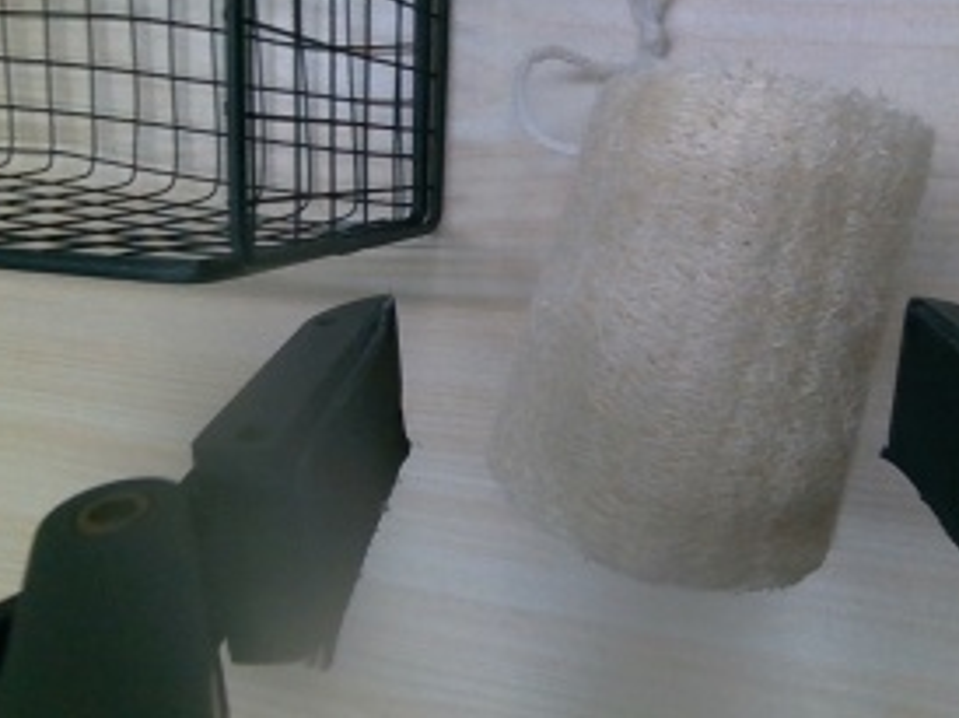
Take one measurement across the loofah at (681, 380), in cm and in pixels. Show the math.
True size: about 7.8 cm
Edges: (630, 576), (762, 71)
Size in the image = sqrt((762 - 630)^2 + (576 - 71)^2) = 522 px
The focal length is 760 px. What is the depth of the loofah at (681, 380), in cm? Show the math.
Distance = focal length * true size / size in the image = 760 * 7.8 / 522 = 11.4 cm
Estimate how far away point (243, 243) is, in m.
0.110
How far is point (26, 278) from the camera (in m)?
0.214
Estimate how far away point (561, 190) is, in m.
0.176
